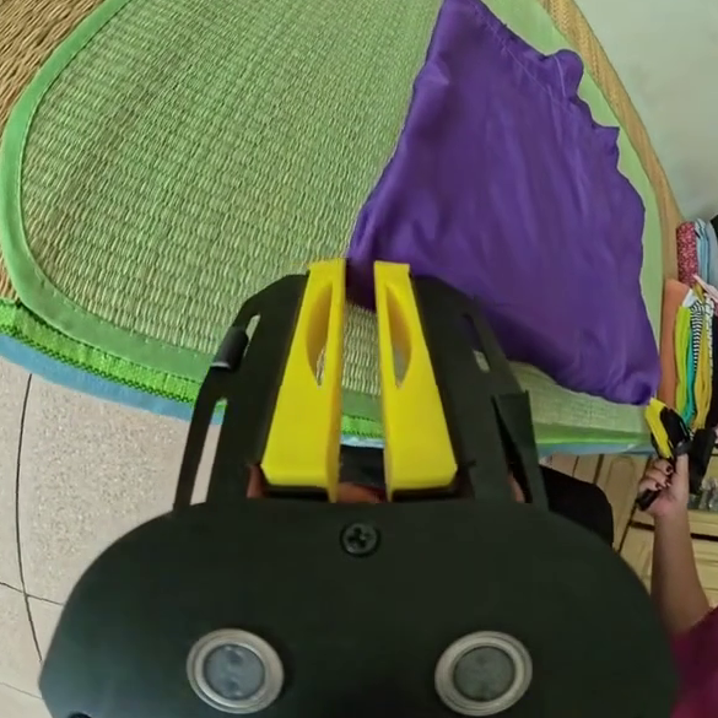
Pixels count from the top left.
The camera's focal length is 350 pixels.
What's the camera depth reading for the surface at (74, 303)?

around 0.163 m

More than 0.12 m between the camera and the surface at (163, 254)?

yes

what is distance of the surface at (311, 70) to the camera

around 0.230 m

What is the distance between the camera and the surface at (625, 33)?

around 0.617 m

How far does the camera sit from the surface at (302, 96)?

around 0.229 m

Would you say the surface at (103, 329) is behind the surface at (360, 400), depth-wise, from the camera's view?

no

